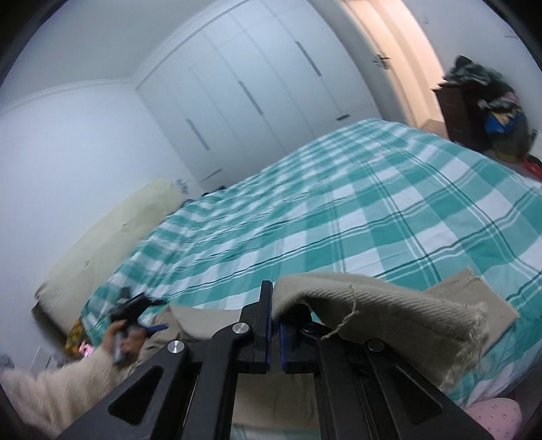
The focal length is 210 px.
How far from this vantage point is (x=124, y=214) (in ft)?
4.294

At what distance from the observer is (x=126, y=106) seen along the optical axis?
1.720m

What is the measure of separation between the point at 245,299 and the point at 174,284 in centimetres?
49.4

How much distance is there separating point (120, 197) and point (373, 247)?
6.240 ft

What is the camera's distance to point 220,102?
2.015 meters

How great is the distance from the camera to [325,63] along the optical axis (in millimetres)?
1618

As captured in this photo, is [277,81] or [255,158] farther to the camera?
[255,158]

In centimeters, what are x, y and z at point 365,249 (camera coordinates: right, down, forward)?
(20.7, 3.9, 43.6)

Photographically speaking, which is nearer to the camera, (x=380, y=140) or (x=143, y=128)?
(x=380, y=140)

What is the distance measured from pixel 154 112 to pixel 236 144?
1280 millimetres

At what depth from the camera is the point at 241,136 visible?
223.4cm

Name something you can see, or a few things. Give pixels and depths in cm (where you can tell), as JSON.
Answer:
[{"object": "teal-and-white checked sheet", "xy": [355, 210], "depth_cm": 56.4}, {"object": "cream fuzzy sleeve", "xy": [51, 382]}, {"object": "white wardrobe doors", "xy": [254, 85], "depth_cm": 187.0}, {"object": "beige cotton twill pants", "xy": [382, 305]}]

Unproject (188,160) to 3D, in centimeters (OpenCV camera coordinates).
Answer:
(-108.5, -93.5, 246.1)

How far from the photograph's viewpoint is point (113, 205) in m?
1.383

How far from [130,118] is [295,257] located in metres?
2.533

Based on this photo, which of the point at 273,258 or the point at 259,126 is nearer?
the point at 273,258

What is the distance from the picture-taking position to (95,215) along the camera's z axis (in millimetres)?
1191

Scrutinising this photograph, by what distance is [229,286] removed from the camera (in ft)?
2.081
